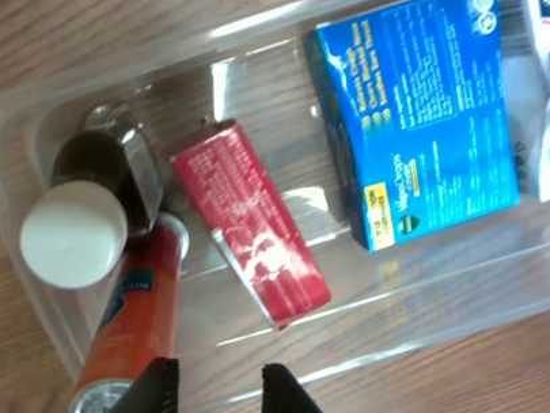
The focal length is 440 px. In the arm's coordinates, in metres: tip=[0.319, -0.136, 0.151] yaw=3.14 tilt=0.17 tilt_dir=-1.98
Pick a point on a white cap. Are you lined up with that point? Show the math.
White cap: at (75, 227)
Spot straight below the gripper: (196, 199)
Error right in the picture ≈ -0.038 m
Error up in the picture ≈ 0.021 m, after correcting for the viewing angle (in raw pixels, the point is below the landing spot)
Picture right, in the arm's axes = (cos(yaw), sin(yaw)) = (cos(3.14), sin(3.14)) = (-1.000, 0.002)
Picture up, in the arm's axes = (-sin(yaw), cos(yaw)) = (-0.002, -1.000)
Move = error right × picture right + error up × picture up = -0.038 × (-1.000, 0.002) + 0.021 × (-0.002, -1.000) = (0.038, -0.021) m
Goal = tip + move = (0.319, -0.136) + (0.038, -0.021) = (0.357, -0.157) m
Distance to move = √(0.038² + (-0.021)²) = 0.043 m
Lined up (within 0.02 m)? 0.043 ≥ 0.02, so no
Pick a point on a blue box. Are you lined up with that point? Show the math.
Blue box: at (404, 60)
Spot straight below the gripper: (196, 199)
Error right in the picture ≈ 0.093 m
Error up in the picture ≈ 0.073 m
Picture right, in the arm's axes = (cos(yaw), sin(yaw)) = (cos(3.14), sin(3.14)) = (-1.000, 0.002)
Picture up, in the arm's axes = (-sin(yaw), cos(yaw)) = (-0.002, -1.000)
Move = error right × picture right + error up × picture up = 0.093 × (-1.000, 0.002) + 0.073 × (-0.002, -1.000) = (-0.093, -0.073) m
Goal = tip + move = (0.319, -0.136) + (-0.093, -0.073) = (0.226, -0.209) m
Distance to move = √((-0.093)² + (-0.073)²) = 0.118 m
Lined up (within 0.02 m)? 0.118 ≥ 0.02, so no
